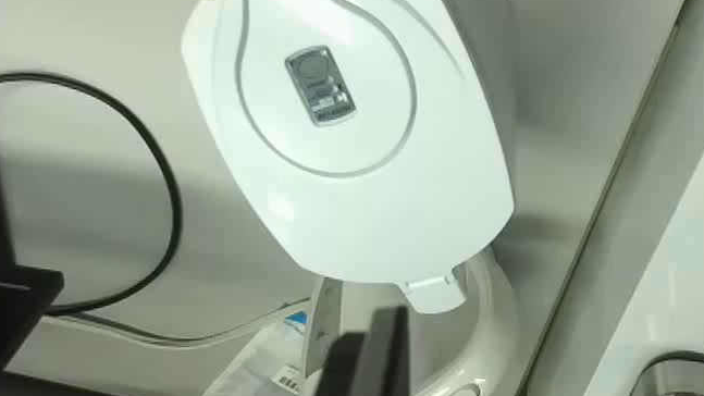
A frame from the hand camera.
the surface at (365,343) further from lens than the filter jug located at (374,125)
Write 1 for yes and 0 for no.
0
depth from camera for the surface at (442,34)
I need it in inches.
From the lens, the surface at (442,34) is about 14.1 inches away.
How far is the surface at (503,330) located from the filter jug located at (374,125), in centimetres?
The actual distance between the surface at (503,330) and the filter jug located at (374,125) is close to 23.9 centimetres.
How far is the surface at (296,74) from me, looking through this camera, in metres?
The surface at (296,74) lies at roughly 0.382 metres from the camera.
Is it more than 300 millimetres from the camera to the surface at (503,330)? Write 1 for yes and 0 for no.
1
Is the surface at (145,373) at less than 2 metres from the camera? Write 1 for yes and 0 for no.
1
